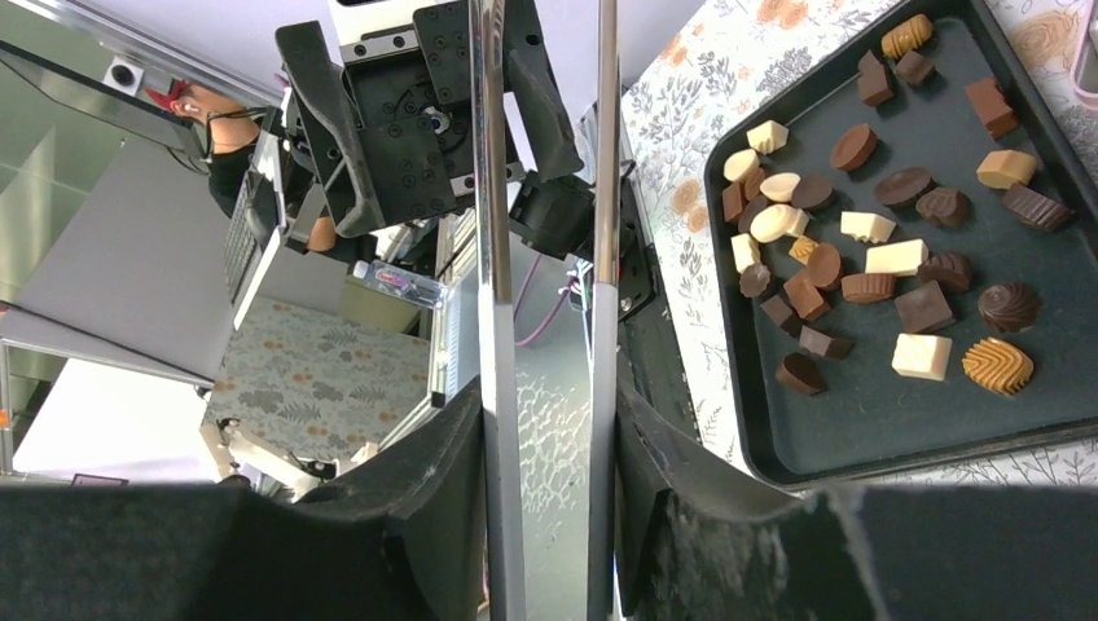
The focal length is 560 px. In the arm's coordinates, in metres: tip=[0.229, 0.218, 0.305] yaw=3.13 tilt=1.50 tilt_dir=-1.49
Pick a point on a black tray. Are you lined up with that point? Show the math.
Black tray: pixel (886, 423)
Going straight down, the gripper lands at: (1001, 529)
Error right in the picture ≈ -0.038 m
Error up in the picture ≈ 0.074 m
Picture right, in the arm's axes = (cos(yaw), sin(yaw)) = (cos(3.13), sin(3.13)) = (-1.000, 0.012)
Picture up, in the arm's axes = (-sin(yaw), cos(yaw)) = (-0.012, -1.000)
Move = error right * picture right + error up * picture up = -0.038 * (-1.000, 0.012) + 0.074 * (-0.012, -1.000) = (0.037, -0.074) m
Goal = tip + move = (0.229, 0.218) + (0.037, -0.074) = (0.266, 0.144) m
Distance to move = sqrt(0.037^2 + (-0.074)^2) = 0.083 m
Lined up (within 0.02 m)? 0.083 >= 0.02, so no
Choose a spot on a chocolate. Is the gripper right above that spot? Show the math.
Chocolate: pixel (1008, 303)
Going straight down, the gripper lands at: (1001, 529)
Error right in the picture ≈ 0.054 m
Error up in the picture ≈ 0.111 m
Picture right, in the arm's axes = (cos(yaw), sin(yaw)) = (cos(3.13), sin(3.13)) = (-1.000, 0.012)
Picture up, in the arm's axes = (-sin(yaw), cos(yaw)) = (-0.012, -1.000)
Move = error right * picture right + error up * picture up = 0.054 * (-1.000, 0.012) + 0.111 * (-0.012, -1.000) = (-0.055, -0.110) m
Goal = tip + move = (0.229, 0.218) + (-0.055, -0.110) = (0.174, 0.108) m
Distance to move = sqrt((-0.055)^2 + (-0.110)^2) = 0.123 m
Lined up (within 0.02 m)? 0.123 >= 0.02, so no
